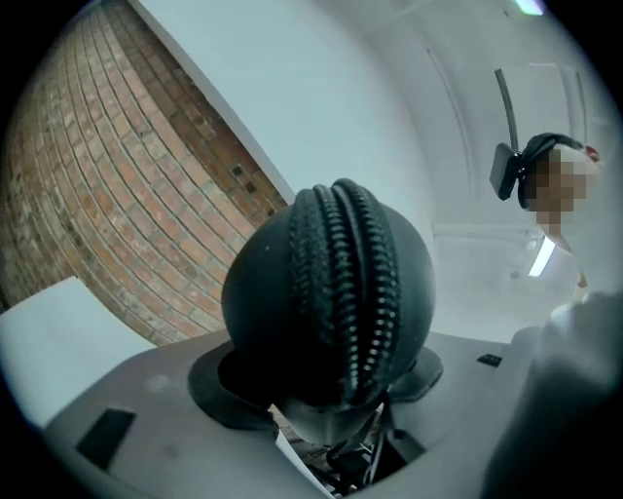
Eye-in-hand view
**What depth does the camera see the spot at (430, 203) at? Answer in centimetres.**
142.1

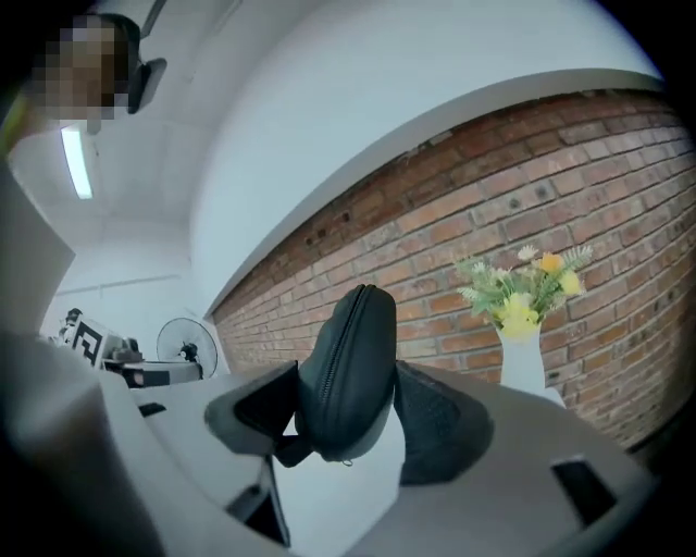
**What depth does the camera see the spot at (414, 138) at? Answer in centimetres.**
30.6

